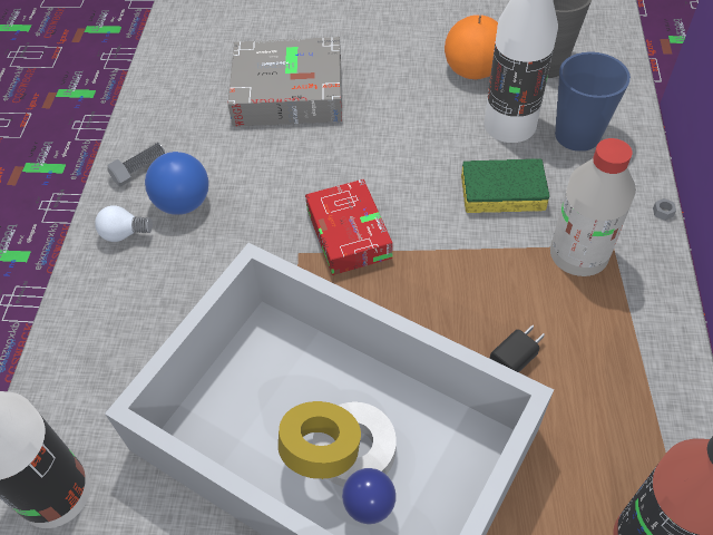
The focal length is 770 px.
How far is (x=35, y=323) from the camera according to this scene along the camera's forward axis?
760 mm

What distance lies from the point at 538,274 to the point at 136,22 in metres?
1.74

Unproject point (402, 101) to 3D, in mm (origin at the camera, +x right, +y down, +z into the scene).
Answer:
(55, -198, 930)

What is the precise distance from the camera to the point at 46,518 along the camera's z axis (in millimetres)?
623

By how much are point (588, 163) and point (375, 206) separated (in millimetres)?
216

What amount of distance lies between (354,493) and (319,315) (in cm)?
17.9

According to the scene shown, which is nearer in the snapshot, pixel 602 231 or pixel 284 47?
pixel 602 231

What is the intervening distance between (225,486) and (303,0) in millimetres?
710

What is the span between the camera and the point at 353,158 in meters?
0.88

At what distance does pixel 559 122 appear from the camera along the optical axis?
858 millimetres

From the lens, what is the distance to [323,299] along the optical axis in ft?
2.26

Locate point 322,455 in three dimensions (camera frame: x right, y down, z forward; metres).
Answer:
(-0.027, 0.148, 0.609)

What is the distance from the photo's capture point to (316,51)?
0.93 metres

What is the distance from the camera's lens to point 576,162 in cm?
86.4

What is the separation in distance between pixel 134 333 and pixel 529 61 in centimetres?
48.0

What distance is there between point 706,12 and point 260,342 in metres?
1.34

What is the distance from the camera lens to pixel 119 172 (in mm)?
847

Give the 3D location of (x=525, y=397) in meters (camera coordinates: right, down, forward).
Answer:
(0.136, 0.104, 0.626)

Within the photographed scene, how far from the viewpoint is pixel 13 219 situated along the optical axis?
5.726 feet
